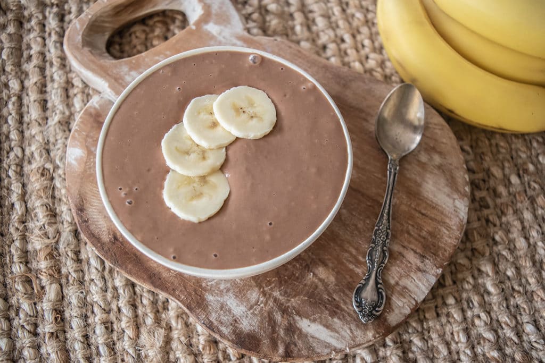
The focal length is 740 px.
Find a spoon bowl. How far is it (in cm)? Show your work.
Position in the image: (401, 121)
Edge pixels: (393, 158), (408, 83)
Size in the image = sqrt((408 - 393)^2 + (158 - 83)^2) = 76 px
Physical size ≈ 4.5 cm
Depth = focal length * physical size / size in the image = 740 * 4.5 / 76 = 43.8 cm
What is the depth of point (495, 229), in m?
0.437
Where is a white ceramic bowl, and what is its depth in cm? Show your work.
Position in the image: (207, 270)
Edge pixels: (98, 142), (334, 216)
Size in the image = sqrt((334 - 98)^2 + (216 - 142)^2) = 247 px
Physical size ≈ 12.4 cm
Depth = focal length * physical size / size in the image = 740 * 12.4 / 247 = 37.1 cm
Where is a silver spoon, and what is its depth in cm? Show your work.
Position in the image: (394, 145)
Edge pixels: (365, 321), (407, 83)
Size in the image = sqrt((407 - 365)^2 + (321 - 83)^2) = 242 px
Physical size ≈ 14.0 cm
Depth = focal length * physical size / size in the image = 740 * 14.0 / 242 = 42.8 cm
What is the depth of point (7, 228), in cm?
42.5
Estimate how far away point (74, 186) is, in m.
0.416
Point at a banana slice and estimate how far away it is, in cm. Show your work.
Position in the image: (196, 195)
Edge pixels: (163, 196), (228, 193)
Size in the image = sqrt((228 - 163)^2 + (196 - 193)^2) = 65 px
Physical size ≈ 3.3 cm
Depth = focal length * physical size / size in the image = 740 * 3.3 / 65 = 37.6 cm
